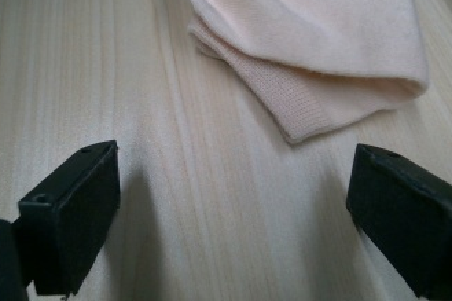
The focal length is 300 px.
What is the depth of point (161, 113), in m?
0.116
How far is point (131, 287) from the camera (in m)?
0.092
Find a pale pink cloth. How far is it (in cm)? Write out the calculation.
Position in the image: (312, 30)
Endpoints: (216, 57), (423, 57)
Size in the image = 423 − 216 = 207 px
Real size ≈ 8.1 cm
Depth = focal length × real size ÷ size in the image = 300 × 8.1 ÷ 207 = 11.7 cm
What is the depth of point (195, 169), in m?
0.107
